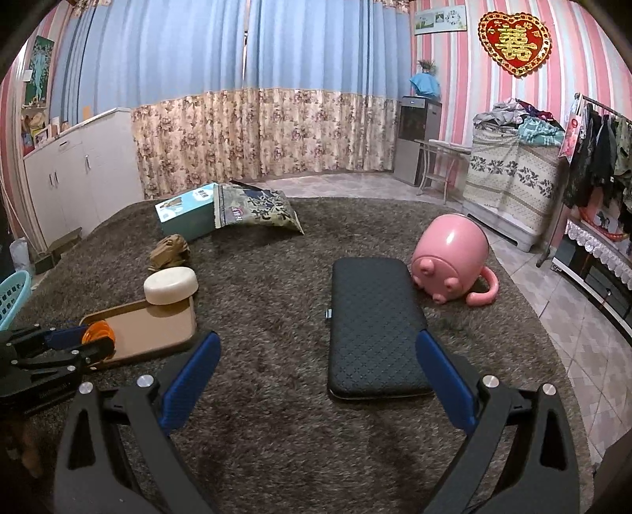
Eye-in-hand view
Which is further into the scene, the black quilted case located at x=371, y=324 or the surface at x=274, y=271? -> That's the surface at x=274, y=271.
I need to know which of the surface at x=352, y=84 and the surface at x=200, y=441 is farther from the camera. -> The surface at x=352, y=84, by depth.
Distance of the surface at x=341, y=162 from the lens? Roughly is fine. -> The surface at x=341, y=162 sits about 2.6 m away.
